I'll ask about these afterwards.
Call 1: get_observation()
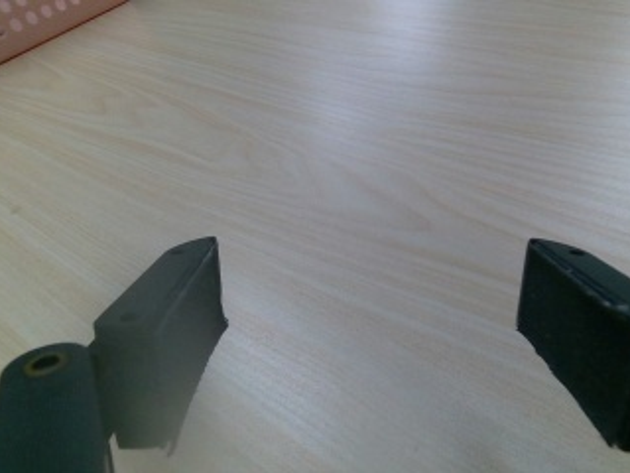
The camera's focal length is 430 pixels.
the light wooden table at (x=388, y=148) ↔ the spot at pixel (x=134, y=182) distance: 0.141 metres
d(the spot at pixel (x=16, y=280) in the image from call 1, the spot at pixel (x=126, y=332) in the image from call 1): 0.179 metres
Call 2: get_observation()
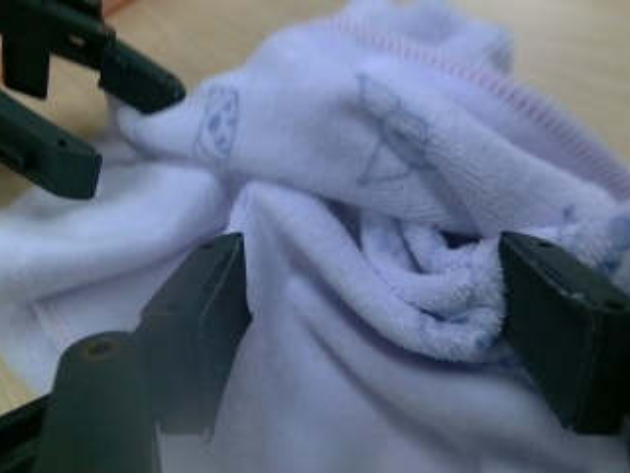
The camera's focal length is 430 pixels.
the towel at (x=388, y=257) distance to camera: 0.120 metres
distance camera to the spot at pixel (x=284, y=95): 0.135 metres
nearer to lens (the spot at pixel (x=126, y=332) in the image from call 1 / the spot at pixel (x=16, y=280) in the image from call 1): the spot at pixel (x=126, y=332) in the image from call 1
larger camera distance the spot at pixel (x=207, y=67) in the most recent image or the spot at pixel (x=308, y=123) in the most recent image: the spot at pixel (x=207, y=67) in the most recent image
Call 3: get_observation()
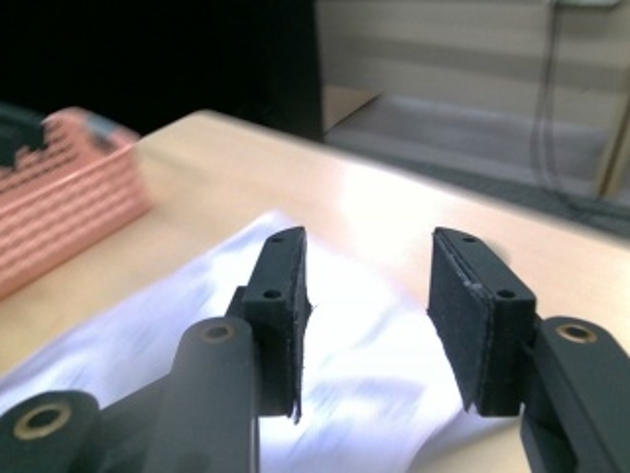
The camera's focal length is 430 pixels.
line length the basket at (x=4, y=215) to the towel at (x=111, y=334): 0.158 metres
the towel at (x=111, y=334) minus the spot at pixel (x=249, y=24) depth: -0.797 metres
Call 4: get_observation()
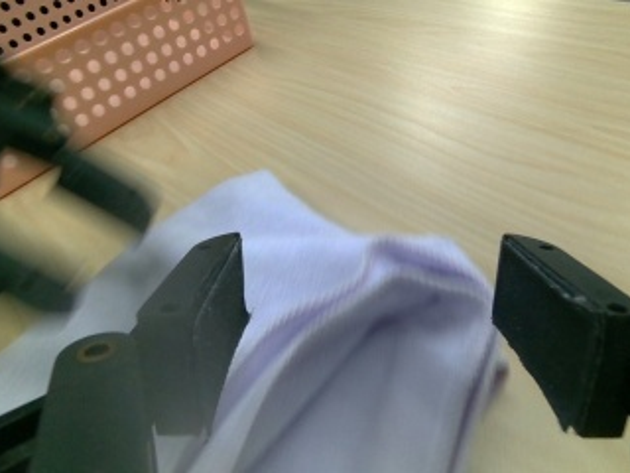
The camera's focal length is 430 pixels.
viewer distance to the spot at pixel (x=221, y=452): 0.167 metres
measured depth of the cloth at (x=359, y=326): 0.191 metres
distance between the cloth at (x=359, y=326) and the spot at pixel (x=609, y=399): 0.126 metres
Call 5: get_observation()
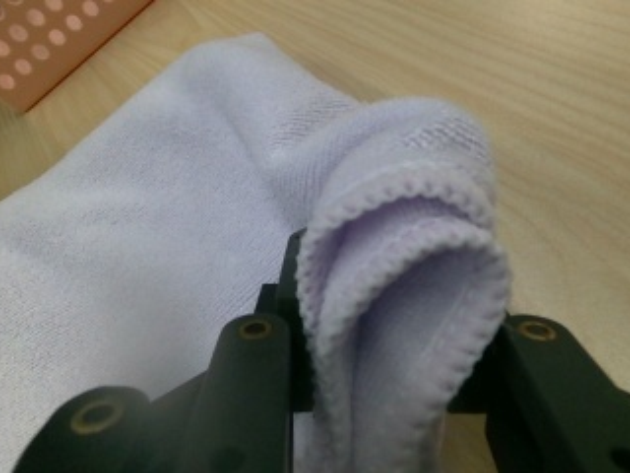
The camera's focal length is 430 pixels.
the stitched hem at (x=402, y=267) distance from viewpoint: 0.068 metres
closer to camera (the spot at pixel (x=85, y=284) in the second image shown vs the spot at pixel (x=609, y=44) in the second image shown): the spot at pixel (x=85, y=284) in the second image shown
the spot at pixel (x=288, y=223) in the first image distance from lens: 0.203 metres
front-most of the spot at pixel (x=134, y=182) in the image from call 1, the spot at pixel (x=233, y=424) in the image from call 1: the spot at pixel (x=233, y=424) in the image from call 1
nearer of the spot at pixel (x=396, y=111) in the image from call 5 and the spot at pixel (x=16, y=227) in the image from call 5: the spot at pixel (x=396, y=111) in the image from call 5
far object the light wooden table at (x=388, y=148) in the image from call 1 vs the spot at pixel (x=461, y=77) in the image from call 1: the spot at pixel (x=461, y=77) in the image from call 1
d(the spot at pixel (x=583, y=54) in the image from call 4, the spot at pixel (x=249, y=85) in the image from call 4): 0.267 metres
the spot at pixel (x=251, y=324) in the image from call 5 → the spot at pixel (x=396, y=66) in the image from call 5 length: 0.137 metres
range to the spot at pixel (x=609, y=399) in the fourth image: 0.069 metres
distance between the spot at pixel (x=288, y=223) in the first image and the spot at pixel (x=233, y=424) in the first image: 0.092 metres
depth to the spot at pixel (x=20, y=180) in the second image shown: 0.240 metres
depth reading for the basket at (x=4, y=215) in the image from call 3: 0.405 metres
